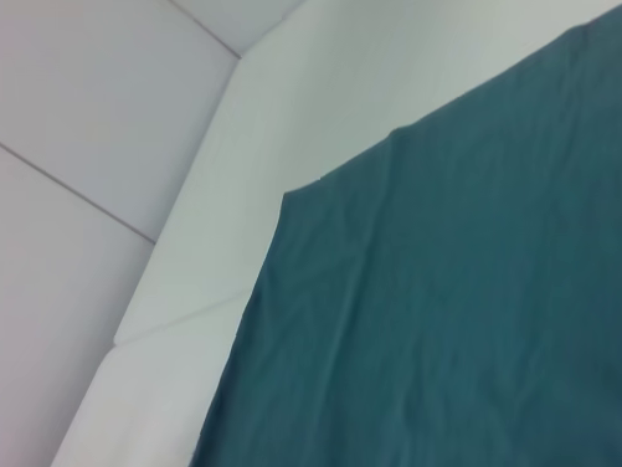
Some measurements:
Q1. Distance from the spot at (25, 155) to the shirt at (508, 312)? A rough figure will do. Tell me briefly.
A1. 83 cm or so.

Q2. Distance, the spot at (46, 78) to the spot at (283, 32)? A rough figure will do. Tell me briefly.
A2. The distance is about 37 cm.

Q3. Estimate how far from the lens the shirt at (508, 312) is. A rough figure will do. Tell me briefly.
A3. About 46 cm from the camera.

